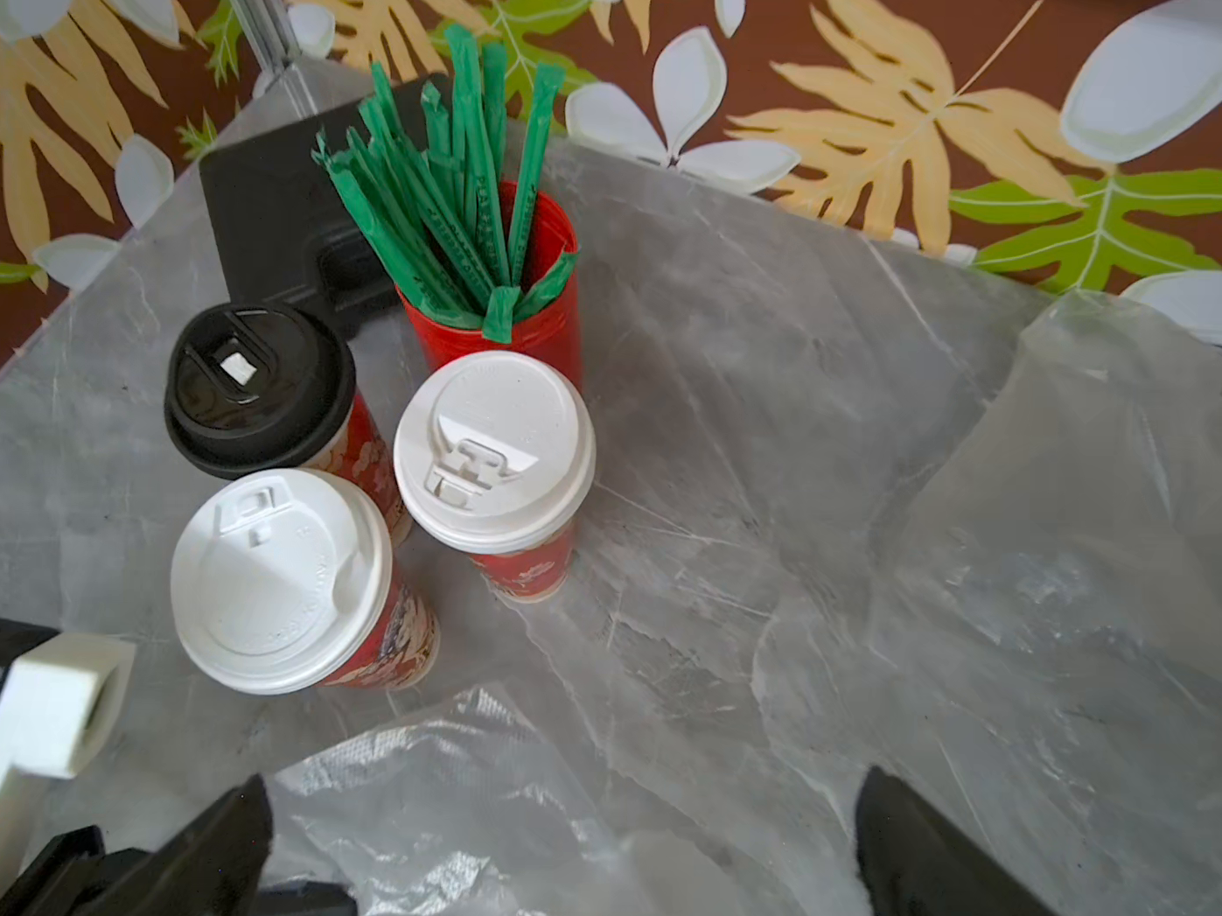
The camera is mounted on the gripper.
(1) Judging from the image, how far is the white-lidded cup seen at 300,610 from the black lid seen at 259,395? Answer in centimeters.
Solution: 9.6
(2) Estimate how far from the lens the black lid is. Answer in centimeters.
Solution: 26.4
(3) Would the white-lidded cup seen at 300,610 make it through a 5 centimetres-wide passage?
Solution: no
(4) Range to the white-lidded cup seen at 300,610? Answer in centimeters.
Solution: 22.8
